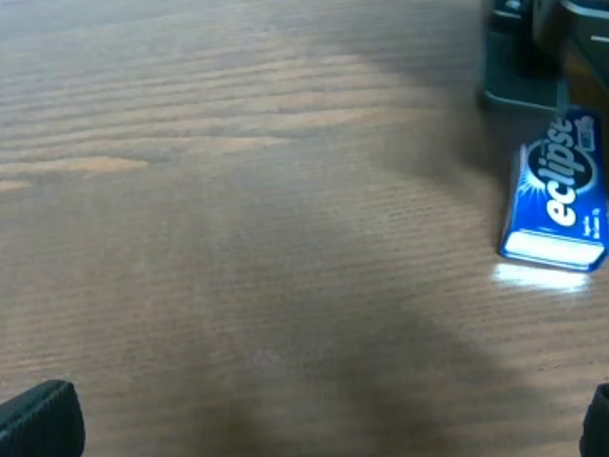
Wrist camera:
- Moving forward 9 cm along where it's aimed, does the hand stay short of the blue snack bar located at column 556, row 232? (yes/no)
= yes
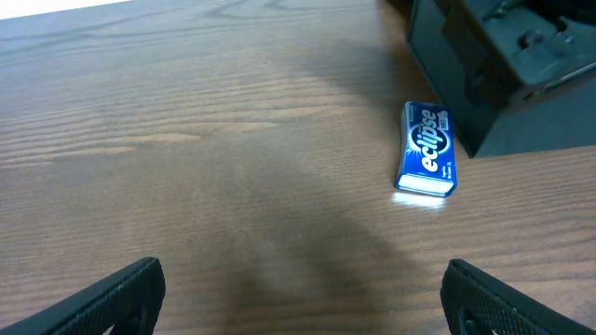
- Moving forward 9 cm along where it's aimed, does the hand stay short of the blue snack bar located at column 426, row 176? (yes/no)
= yes
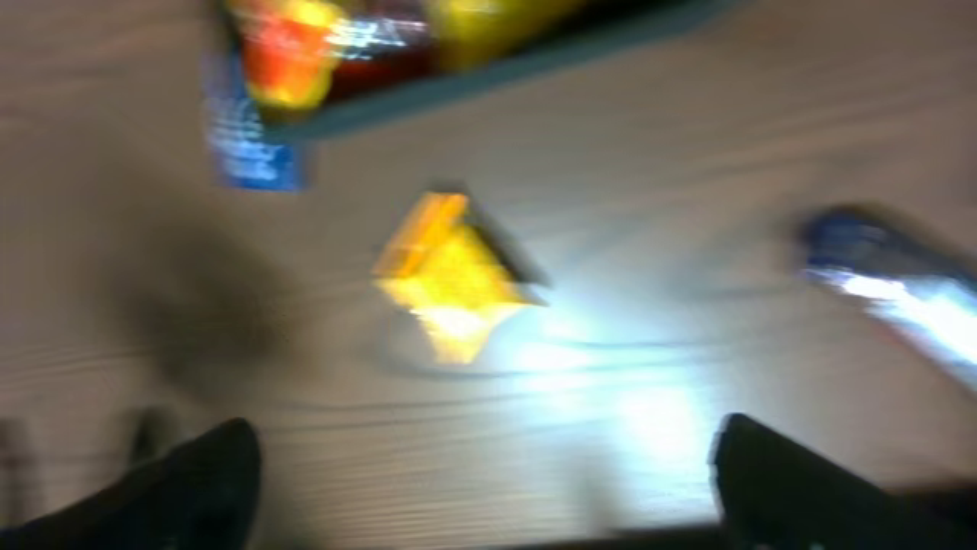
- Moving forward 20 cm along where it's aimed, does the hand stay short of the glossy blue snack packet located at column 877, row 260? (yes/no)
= no
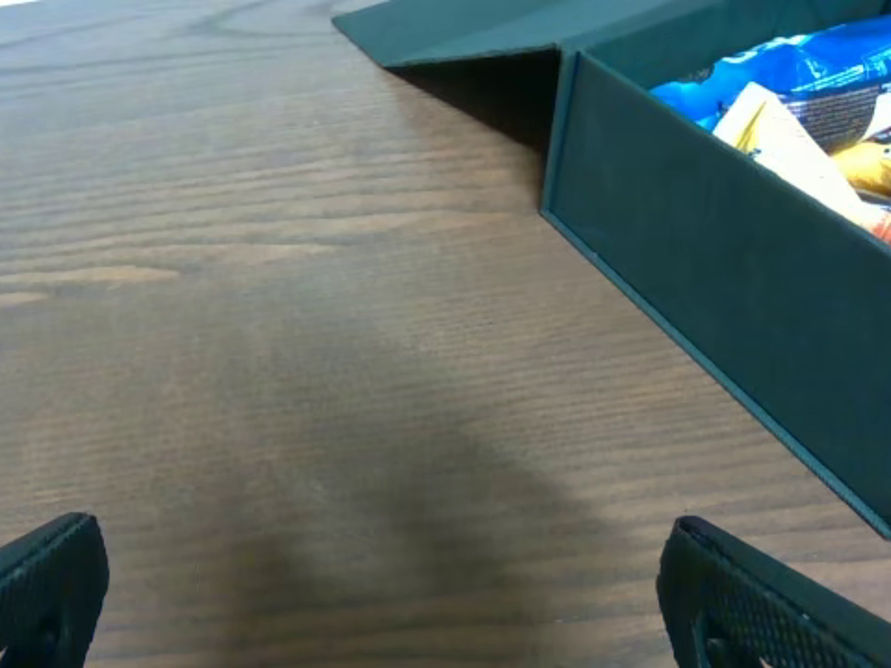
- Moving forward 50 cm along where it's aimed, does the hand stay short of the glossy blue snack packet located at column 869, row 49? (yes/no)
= no
